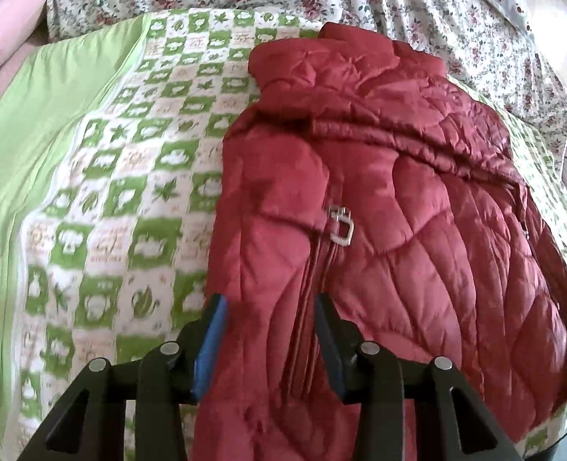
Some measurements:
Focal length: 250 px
Can you tell how far the point at (78, 321) is from the camera?
137mm.
Looking at this photo, what's the depth of the red quilted jacket at (385, 233)?
186mm.
Is the green checked bedspread at (126, 213) more distant from the camera than 300mm? Answer yes or no.
No.
Say the depth of the point at (96, 63).
291mm.
Where along the depth axis is the point at (363, 312), counting from the camera?
151mm.
